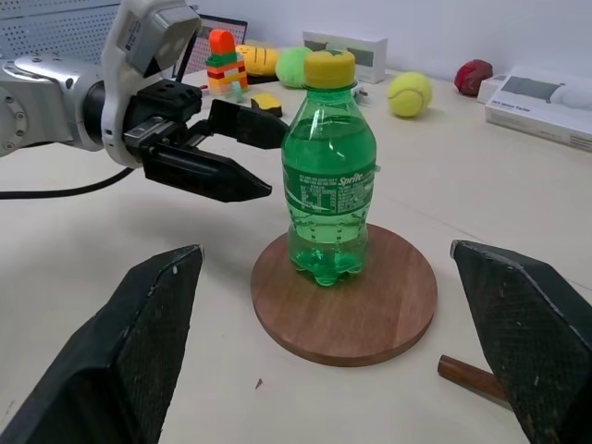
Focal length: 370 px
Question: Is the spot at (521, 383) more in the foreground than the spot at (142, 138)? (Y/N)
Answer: Y.

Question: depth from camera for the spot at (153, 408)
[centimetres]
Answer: 6.9 cm.

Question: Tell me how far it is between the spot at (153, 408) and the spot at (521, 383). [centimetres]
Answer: 7.3 cm.

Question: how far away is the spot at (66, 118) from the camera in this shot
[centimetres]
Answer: 25.2 cm.

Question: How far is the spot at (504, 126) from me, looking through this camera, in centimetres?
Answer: 50.9 cm.

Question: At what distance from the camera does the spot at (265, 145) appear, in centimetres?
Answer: 27.9 cm.

